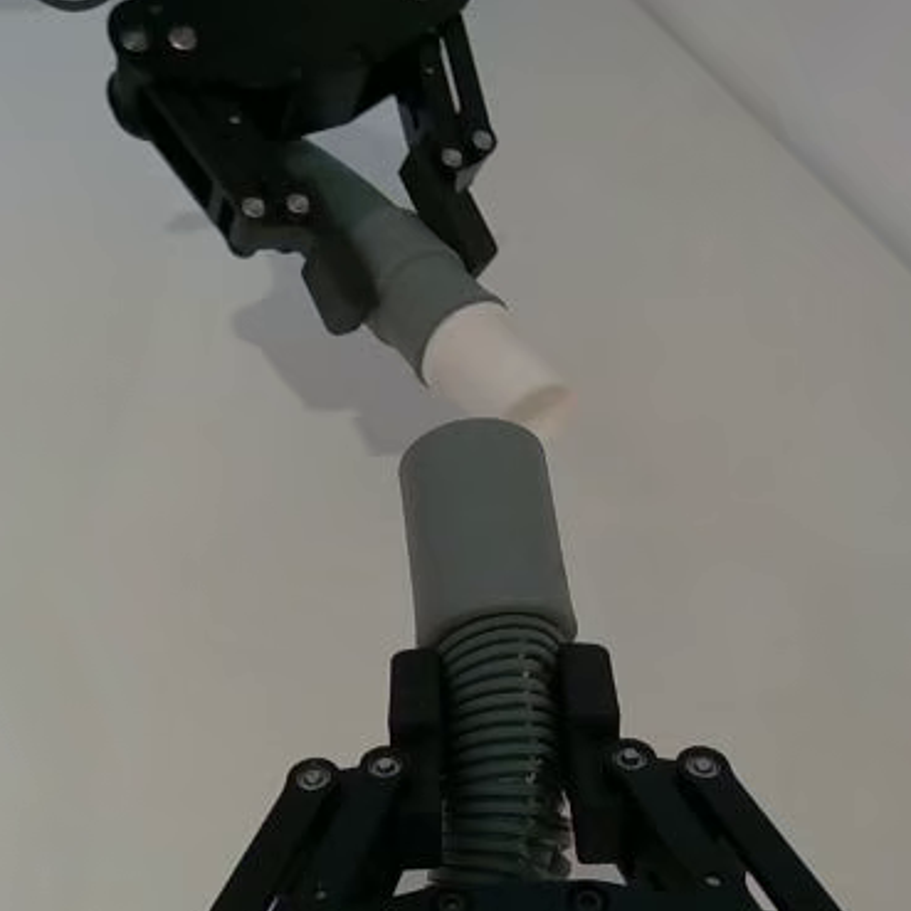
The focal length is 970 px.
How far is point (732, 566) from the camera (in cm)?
32.7
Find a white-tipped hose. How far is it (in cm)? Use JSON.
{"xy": [477, 364], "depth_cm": 20.3}
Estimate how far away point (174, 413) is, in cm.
34.3
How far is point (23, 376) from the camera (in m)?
0.35
